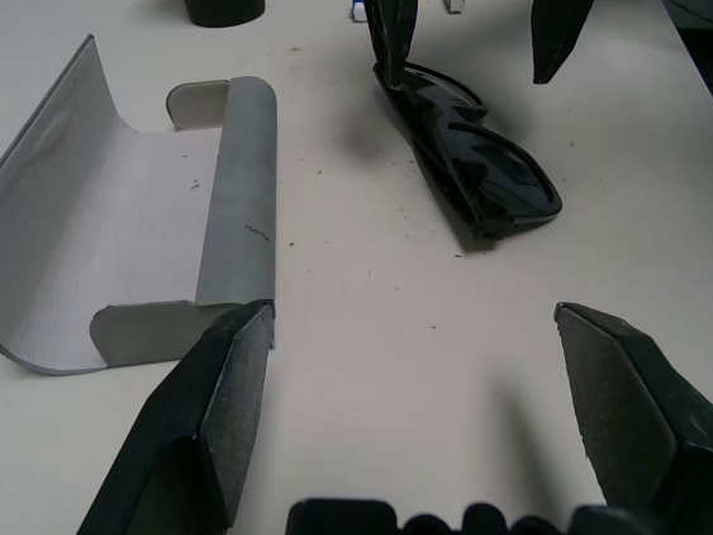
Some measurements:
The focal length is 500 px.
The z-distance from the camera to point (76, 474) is 5.6 in.
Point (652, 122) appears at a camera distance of 9.5 in.
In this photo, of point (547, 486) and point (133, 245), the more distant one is point (133, 245).
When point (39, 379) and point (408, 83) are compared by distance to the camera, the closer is point (39, 379).
